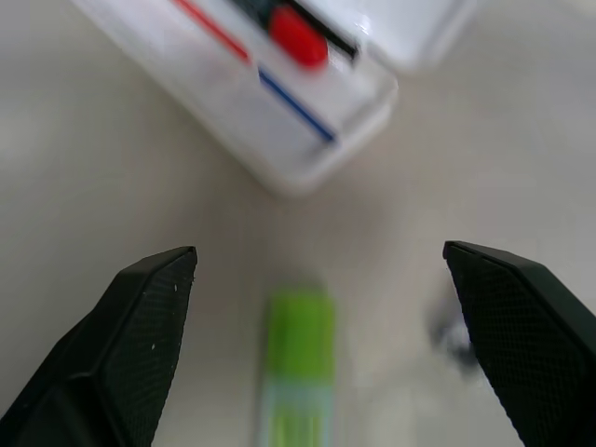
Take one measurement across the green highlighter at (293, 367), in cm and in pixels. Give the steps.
Real size ≈ 2.9 cm
Opposite edges: (263, 366), (335, 369)
Apparent size = √((335 - 263)² + (369 - 366)²) = 72 px
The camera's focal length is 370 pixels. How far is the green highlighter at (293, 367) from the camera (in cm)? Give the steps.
Distance = focal length · real size / apparent size = 370 · 2.9 / 72 = 14.9 cm
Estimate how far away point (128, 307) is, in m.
0.06
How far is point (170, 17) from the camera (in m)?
0.21
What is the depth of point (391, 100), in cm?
19.7
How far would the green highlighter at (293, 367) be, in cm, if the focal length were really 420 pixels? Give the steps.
Distance = focal length · real size / apparent size = 420 · 2.9 / 72 = 16.9 cm
